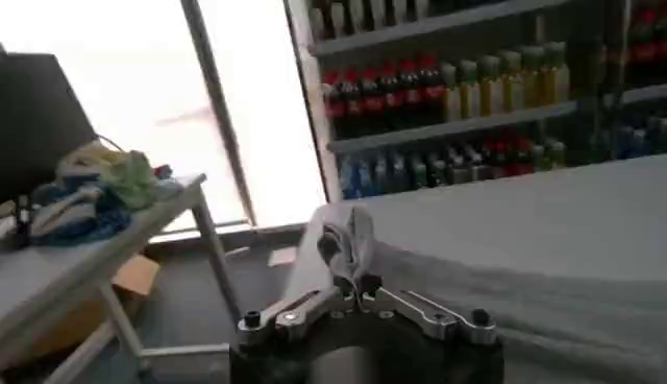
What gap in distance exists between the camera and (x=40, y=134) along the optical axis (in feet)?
2.72

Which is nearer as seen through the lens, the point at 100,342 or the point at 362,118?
the point at 362,118

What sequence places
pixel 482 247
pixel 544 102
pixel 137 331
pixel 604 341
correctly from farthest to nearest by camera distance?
pixel 137 331 > pixel 544 102 > pixel 482 247 > pixel 604 341

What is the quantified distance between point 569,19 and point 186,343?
6.626 feet

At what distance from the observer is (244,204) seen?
216.1cm

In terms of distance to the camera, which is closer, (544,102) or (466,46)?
(544,102)

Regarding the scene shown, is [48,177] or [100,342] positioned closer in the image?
[48,177]

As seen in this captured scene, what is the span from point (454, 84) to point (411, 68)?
167mm

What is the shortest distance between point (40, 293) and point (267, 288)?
56.50 inches

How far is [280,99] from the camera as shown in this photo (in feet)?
6.29

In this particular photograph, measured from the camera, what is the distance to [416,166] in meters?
1.34

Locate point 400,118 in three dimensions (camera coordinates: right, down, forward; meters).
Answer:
(0.247, -0.291, 1.284)

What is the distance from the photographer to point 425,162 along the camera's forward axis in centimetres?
141.8

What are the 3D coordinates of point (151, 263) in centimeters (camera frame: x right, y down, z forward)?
(-111.4, 40.7, 208.4)

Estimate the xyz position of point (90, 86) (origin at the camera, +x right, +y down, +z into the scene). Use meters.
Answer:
(-1.471, -0.663, 2.052)

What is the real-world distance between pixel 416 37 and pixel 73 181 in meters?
1.33

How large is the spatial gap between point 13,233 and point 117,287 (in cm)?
110.0

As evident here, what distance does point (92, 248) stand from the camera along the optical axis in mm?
632

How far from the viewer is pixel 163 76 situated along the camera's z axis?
1.98 metres

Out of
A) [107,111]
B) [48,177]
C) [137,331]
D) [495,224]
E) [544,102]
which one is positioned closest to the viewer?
[495,224]

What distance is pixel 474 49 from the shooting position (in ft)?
4.83

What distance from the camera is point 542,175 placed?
0.54 m

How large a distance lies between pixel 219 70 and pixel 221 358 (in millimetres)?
1463
